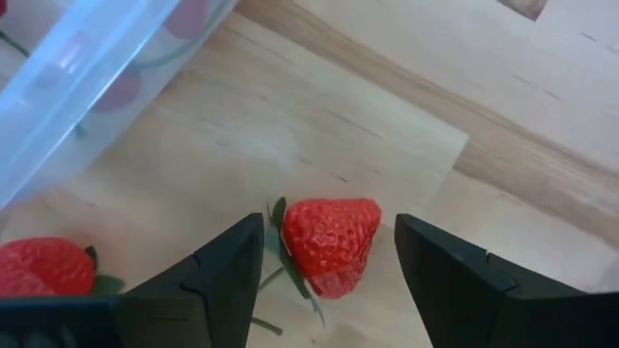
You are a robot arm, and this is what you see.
what move, relative to the hand itself, reaches the red cherry at <186, 22>
Measure in meters.
left 0.053 m, up 0.067 m and forward 0.024 m
What lateral offset separates the red strawberry at <330, 228> from the gripper's fingertips (meters)?
left 0.003 m
